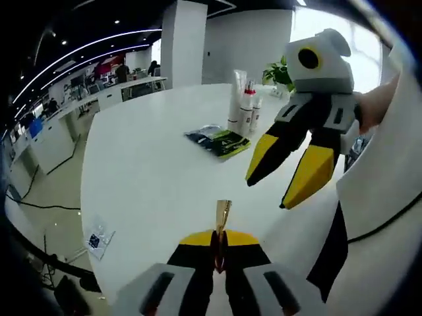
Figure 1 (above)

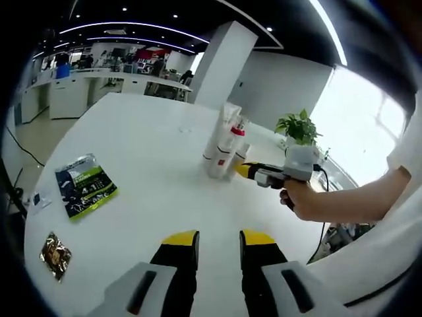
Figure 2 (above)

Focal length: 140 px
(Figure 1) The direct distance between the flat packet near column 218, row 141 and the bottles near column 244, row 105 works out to 12 centimeters.
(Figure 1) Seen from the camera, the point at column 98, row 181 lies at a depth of 23 centimeters.
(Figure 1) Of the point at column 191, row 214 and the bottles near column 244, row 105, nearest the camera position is the point at column 191, row 214.
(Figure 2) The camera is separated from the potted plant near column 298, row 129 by 91 centimeters.
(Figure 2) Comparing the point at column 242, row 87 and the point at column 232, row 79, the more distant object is the point at column 242, row 87.
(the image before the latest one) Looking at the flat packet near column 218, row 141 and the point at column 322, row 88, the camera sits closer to the point at column 322, row 88.
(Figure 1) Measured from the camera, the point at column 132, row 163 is 28 centimeters away.
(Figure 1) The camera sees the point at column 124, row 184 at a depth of 24 centimeters.
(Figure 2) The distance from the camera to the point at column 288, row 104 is 230 centimeters.
